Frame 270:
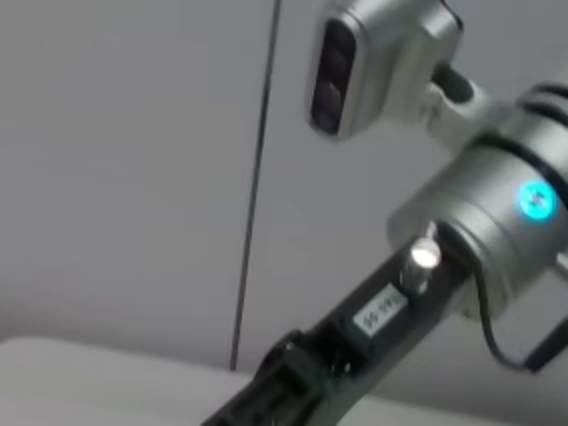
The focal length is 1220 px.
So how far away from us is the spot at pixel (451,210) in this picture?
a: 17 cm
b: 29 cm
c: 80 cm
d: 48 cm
d
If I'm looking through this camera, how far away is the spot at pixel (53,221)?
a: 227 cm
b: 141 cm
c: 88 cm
c
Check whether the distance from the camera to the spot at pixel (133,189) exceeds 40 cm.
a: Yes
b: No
a
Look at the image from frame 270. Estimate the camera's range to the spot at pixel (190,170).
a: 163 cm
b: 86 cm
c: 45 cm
b
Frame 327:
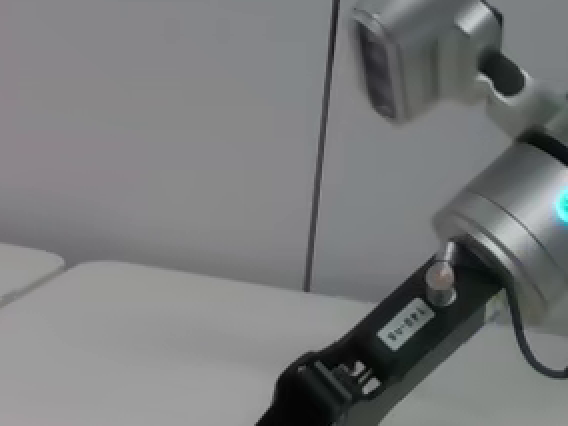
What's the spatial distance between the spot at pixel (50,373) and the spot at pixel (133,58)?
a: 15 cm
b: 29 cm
b
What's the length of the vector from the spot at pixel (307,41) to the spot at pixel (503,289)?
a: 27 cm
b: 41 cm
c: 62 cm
b
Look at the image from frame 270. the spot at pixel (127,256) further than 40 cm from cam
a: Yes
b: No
a
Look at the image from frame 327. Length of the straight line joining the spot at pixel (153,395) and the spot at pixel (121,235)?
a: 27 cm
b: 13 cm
a
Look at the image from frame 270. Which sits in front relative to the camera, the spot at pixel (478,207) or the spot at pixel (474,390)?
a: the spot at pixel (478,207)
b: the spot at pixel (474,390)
a
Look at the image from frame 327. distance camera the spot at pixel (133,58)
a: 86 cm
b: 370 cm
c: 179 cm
a
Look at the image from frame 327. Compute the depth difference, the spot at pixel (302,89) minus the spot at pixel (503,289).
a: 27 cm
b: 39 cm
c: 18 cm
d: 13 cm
b
